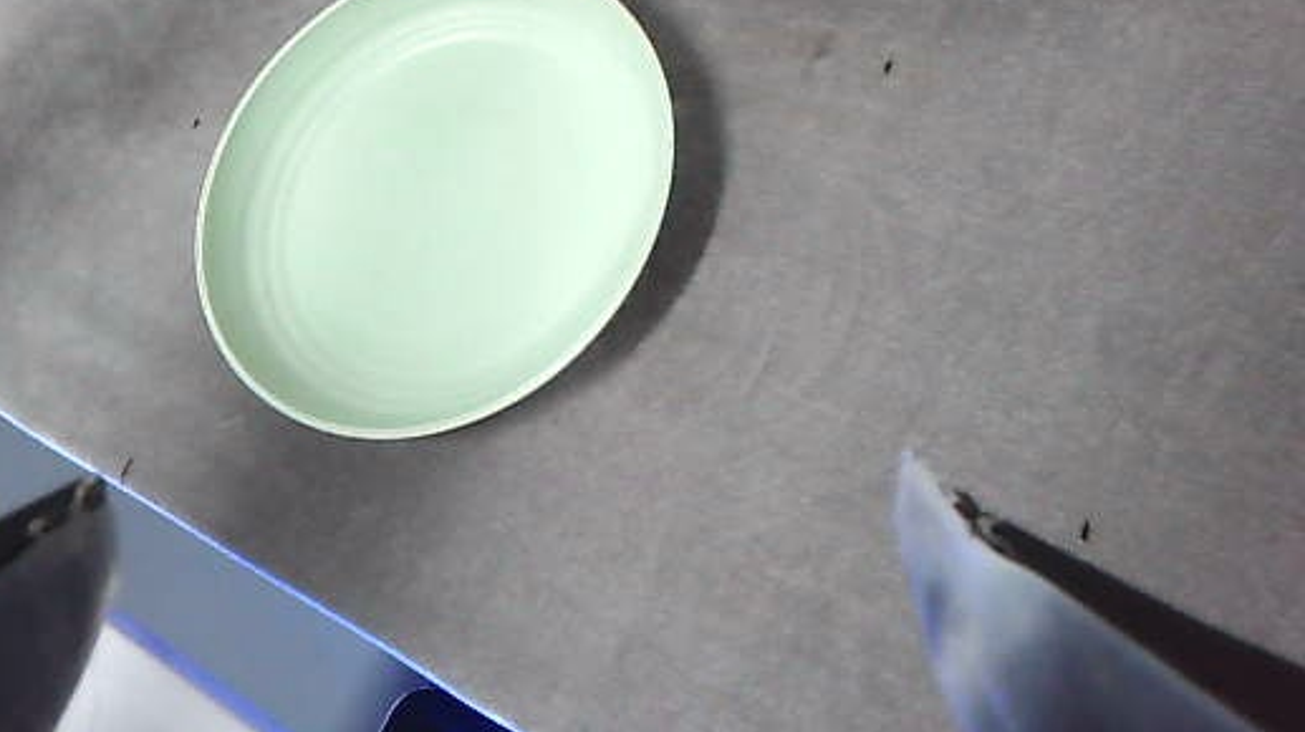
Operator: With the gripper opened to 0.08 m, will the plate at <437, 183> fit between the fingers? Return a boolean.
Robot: false
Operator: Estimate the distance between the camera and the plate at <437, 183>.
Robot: 0.446 m
